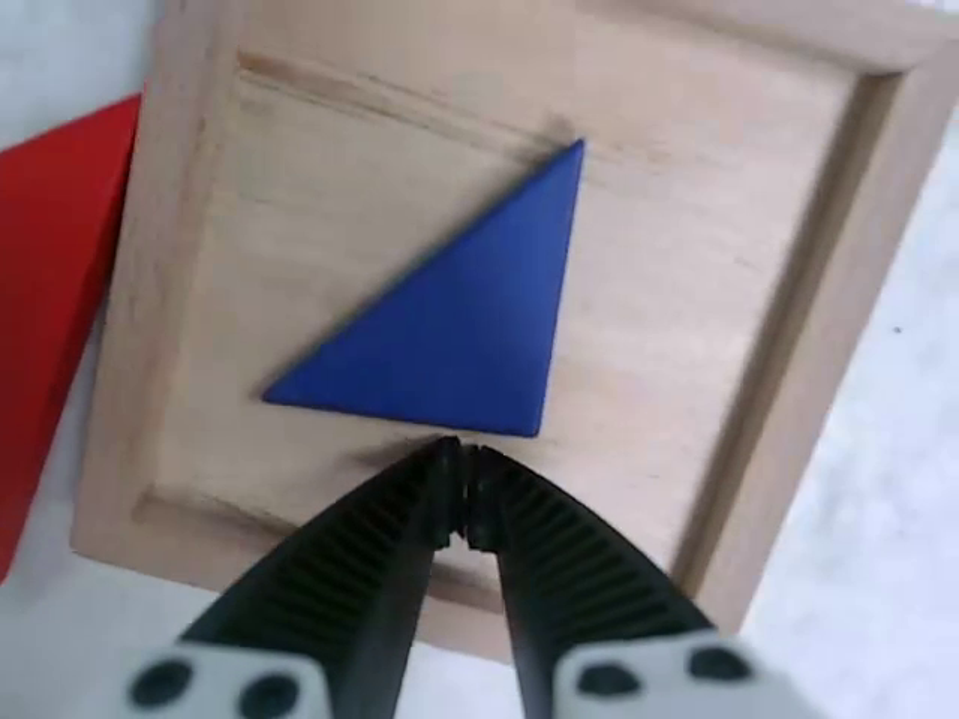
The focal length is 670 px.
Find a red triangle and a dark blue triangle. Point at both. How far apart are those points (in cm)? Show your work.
Red triangle: at (62, 179), depth ≈ 10.4 cm
Dark blue triangle: at (451, 351), depth ≈ 11.1 cm
Difference in the image plane ≈ 6.5 cm
Depth difference = 11.1 - 10.4 = 0.7 cm
Straight-line distance = sqrt(difference in the image plane^2 + depth difference^2) = sqrt(6.5^2 + 0.7^2) = 6.5 cm
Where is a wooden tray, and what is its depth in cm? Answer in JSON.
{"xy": [324, 138], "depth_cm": 10.5}
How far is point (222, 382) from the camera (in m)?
0.114
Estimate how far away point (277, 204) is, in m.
0.108
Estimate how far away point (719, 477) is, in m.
0.117
